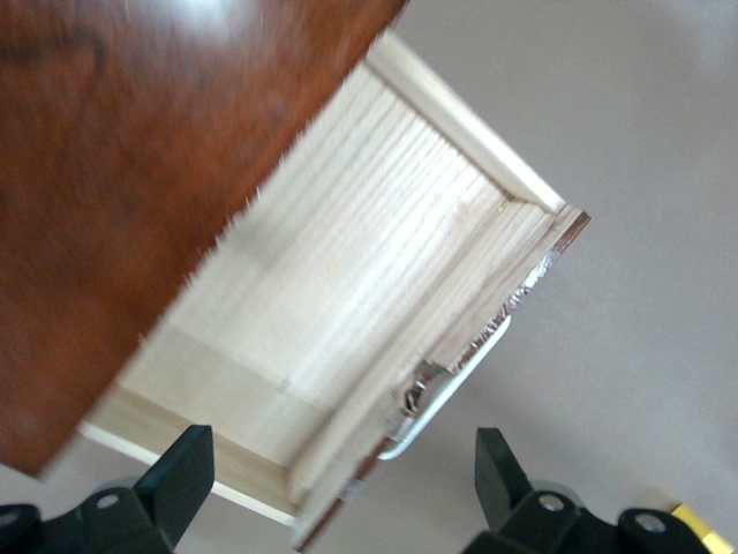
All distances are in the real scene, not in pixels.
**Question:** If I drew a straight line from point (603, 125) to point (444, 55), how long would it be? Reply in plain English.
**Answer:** Roughly 181 millimeters in a straight line.

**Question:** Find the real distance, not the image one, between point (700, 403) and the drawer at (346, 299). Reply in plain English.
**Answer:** Roughly 505 millimeters in a straight line.

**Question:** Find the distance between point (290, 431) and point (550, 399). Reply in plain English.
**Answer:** My estimate is 326 millimeters.

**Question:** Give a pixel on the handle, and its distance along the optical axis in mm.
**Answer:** (449, 387), 340 millimeters

